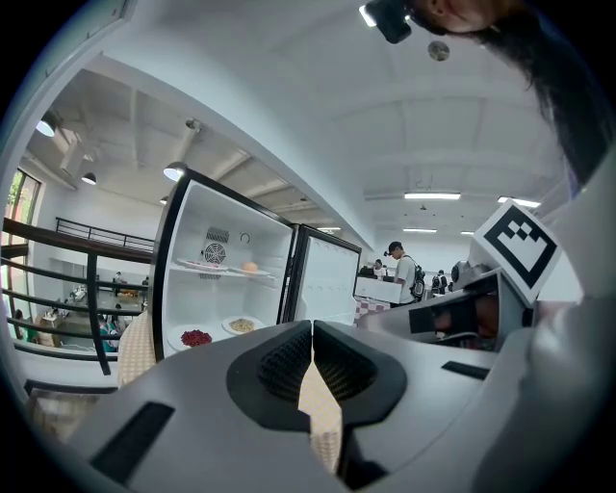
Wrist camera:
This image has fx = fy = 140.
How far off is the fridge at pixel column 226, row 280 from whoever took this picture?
55.2 cm.
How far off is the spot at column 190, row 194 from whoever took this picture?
28.9 cm.
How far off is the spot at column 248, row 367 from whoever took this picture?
4.9 cm.
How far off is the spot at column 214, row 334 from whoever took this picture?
36.3 cm.
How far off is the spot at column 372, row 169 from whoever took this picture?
321.0 cm.
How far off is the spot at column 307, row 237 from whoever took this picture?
55.3 cm.
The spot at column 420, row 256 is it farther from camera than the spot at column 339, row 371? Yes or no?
Yes.
